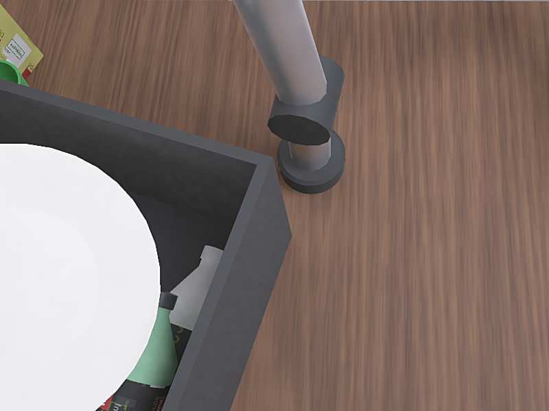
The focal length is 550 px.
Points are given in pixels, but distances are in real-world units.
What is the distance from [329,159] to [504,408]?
1.021ft

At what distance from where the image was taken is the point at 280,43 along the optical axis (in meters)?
0.402

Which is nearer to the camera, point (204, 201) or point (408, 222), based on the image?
point (204, 201)

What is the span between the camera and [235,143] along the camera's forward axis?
2.213 ft

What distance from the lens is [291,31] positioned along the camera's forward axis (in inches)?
15.59

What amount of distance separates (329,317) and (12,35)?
20.13 inches

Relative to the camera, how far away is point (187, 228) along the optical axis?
0.642 m

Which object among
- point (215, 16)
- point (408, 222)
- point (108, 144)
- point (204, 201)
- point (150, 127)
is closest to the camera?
point (150, 127)

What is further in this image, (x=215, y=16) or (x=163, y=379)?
(x=215, y=16)

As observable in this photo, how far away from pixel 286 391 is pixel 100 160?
308 millimetres

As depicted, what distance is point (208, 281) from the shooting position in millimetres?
565

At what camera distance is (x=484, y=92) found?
2.182 feet

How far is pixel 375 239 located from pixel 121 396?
1.031 ft

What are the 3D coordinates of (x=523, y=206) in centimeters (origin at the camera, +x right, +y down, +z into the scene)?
(27.6, 0.1, 61.5)

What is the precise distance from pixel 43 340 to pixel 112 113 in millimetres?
195

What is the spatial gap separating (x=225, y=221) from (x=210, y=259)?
71mm

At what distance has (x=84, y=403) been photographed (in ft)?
1.425

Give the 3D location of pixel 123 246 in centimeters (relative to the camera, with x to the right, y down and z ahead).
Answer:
(-12.9, 3.5, 47.6)

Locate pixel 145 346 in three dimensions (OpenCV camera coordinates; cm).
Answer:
(-10.5, 11.5, 45.0)

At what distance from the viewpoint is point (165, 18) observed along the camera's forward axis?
74.6cm

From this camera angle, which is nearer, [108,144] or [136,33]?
[108,144]

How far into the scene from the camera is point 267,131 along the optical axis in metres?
0.676

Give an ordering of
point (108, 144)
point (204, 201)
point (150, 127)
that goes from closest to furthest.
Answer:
1. point (150, 127)
2. point (108, 144)
3. point (204, 201)
